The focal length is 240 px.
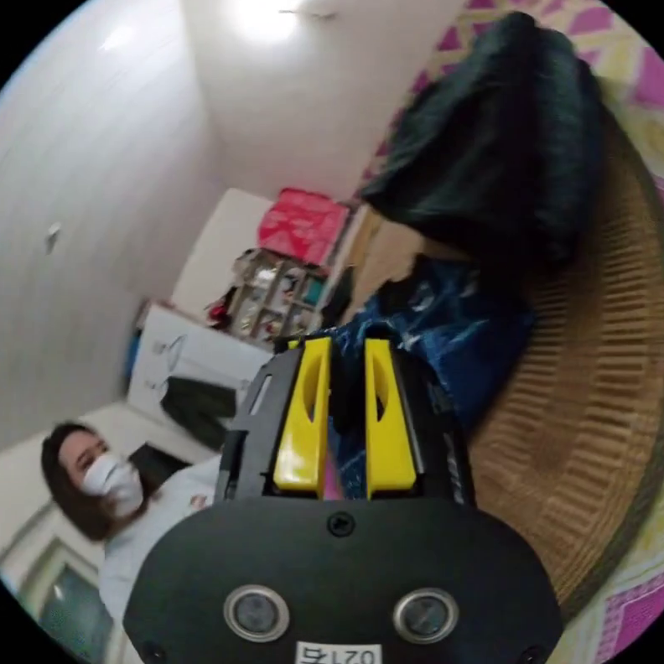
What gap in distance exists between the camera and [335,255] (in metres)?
2.87

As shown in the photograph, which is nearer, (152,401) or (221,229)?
(152,401)

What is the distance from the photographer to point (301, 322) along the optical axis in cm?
309.7

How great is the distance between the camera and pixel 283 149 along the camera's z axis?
2.14 metres

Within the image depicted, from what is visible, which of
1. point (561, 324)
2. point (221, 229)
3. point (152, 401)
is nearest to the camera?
point (561, 324)

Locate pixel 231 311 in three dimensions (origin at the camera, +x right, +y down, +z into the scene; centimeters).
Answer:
(-131.7, -27.2, 297.6)

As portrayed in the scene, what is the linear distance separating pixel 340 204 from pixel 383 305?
277.0cm

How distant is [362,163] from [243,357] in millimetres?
2387

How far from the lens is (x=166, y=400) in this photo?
235.7 centimetres

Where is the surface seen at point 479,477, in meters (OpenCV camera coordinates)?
(0.133, 0.132, 0.165)

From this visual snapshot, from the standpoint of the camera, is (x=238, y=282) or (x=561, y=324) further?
(x=238, y=282)

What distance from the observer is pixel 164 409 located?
7.709 feet

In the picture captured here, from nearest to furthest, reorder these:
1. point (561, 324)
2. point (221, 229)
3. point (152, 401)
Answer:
point (561, 324), point (152, 401), point (221, 229)

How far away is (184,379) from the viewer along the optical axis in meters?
2.40

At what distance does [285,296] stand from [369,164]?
188.1 cm

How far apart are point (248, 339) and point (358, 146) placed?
2420 mm

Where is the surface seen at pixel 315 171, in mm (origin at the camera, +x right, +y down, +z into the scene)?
(-212, -1825, 2365)

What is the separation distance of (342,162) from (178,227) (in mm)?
2272

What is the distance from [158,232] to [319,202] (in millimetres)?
2060

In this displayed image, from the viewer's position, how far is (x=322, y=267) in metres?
2.86

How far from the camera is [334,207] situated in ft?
9.12

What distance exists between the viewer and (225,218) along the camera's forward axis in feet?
10.62
